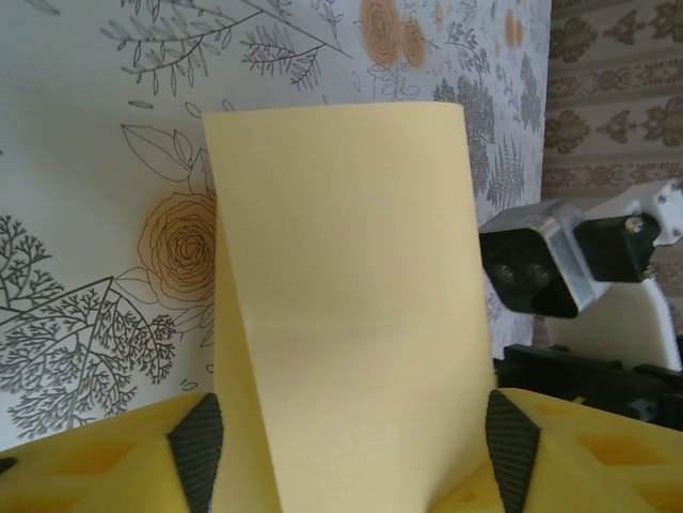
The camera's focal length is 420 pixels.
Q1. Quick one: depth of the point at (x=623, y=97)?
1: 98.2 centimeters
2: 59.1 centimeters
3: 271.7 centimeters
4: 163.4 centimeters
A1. 2

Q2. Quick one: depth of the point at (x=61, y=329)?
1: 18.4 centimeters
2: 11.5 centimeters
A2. 2

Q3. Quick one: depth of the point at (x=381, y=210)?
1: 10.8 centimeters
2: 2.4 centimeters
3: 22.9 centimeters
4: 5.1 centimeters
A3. 1

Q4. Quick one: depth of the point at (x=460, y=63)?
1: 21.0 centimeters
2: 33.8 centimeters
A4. 2

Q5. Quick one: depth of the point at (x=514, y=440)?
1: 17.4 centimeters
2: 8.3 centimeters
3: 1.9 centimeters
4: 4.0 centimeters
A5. 2

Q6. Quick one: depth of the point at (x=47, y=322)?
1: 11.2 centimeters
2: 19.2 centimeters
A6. 1

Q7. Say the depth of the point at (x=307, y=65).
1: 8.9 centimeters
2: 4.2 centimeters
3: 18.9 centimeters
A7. 3

